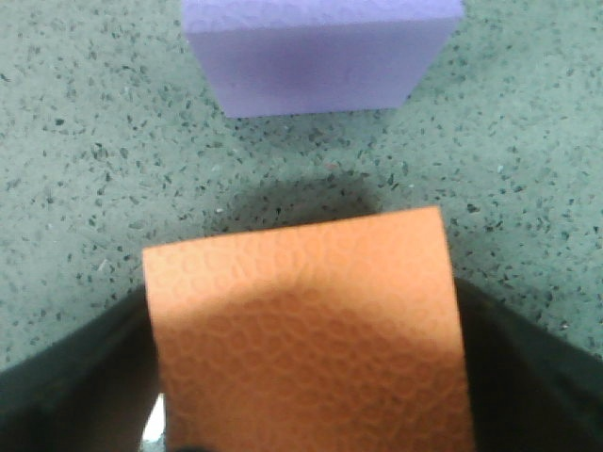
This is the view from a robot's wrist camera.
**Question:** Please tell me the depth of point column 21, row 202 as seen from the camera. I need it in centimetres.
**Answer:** roughly 15.3 cm

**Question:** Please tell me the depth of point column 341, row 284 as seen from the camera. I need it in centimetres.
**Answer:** roughly 8.9 cm

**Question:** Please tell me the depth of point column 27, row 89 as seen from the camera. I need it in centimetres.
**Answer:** roughly 15.8 cm

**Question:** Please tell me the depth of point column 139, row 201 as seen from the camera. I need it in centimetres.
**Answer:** roughly 15.3 cm

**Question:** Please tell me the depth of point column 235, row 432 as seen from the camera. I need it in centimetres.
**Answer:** roughly 8.5 cm

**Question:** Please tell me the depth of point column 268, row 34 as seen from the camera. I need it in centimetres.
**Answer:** roughly 10.1 cm

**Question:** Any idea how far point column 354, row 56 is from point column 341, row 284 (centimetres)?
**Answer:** roughly 5.7 cm

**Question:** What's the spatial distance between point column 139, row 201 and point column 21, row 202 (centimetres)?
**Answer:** roughly 3.9 cm

